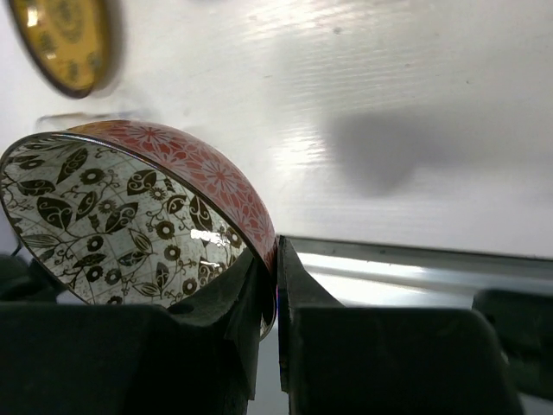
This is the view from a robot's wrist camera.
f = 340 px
depth diff point 224,50 - point 529,218 (inches)	2.5
point 210,137 z distance from camera (inches)	11.0
z offset point 242,23 from point 481,42 (inches)	2.5
point 378,271 or point 415,176 nearer camera	point 415,176
